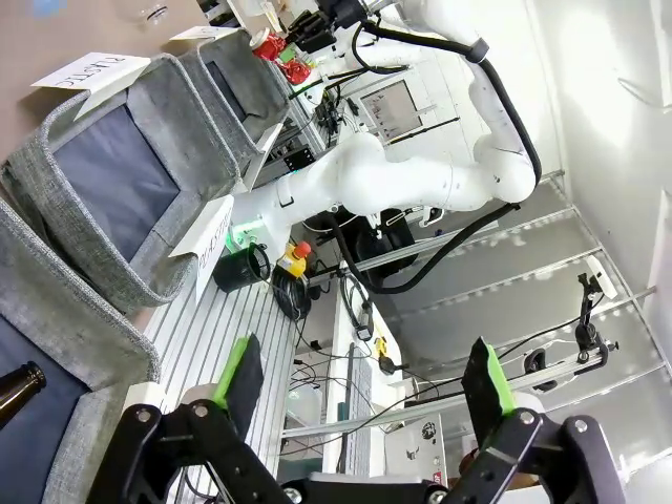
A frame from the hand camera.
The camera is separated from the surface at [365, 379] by 111cm.
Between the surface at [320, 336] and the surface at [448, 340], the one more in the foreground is the surface at [320, 336].
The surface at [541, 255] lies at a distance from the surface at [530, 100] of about 151cm.
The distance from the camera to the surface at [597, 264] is 49cm.
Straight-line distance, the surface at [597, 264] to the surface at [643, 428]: 263cm.
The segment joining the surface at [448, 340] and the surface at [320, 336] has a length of 223cm.
